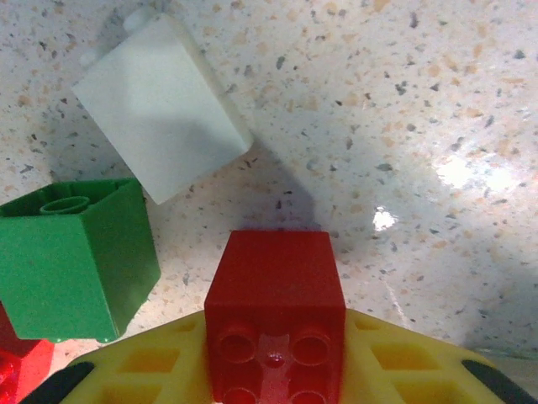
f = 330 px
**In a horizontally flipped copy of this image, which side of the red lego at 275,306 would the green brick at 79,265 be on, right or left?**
right

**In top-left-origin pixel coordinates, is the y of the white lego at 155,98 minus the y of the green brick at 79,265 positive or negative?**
negative

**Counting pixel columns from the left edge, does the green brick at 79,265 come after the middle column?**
no

